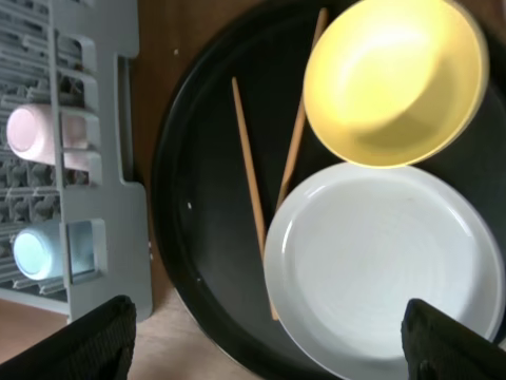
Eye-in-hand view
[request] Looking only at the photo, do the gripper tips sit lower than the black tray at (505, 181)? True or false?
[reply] true
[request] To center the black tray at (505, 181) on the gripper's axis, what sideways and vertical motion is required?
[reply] 172mm to the right, then 25mm down
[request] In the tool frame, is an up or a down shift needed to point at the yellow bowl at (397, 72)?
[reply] up
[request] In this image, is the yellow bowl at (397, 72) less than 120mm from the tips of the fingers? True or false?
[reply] false
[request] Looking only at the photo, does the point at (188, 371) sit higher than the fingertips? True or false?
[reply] false
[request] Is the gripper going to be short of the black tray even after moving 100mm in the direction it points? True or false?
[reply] true
